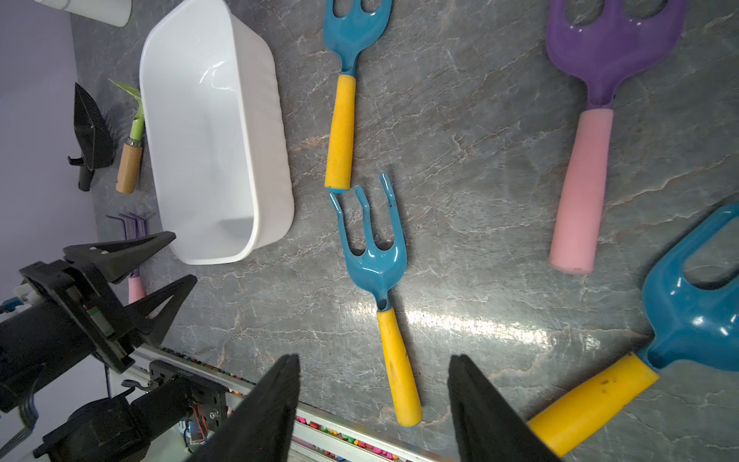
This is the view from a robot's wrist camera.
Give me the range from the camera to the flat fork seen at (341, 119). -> 0.243 metres
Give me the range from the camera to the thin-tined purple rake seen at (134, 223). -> 0.462 metres
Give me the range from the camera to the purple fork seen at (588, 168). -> 0.170 metres
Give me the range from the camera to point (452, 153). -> 0.222 metres
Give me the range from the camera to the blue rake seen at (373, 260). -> 0.251 metres
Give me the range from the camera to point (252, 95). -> 0.241 metres
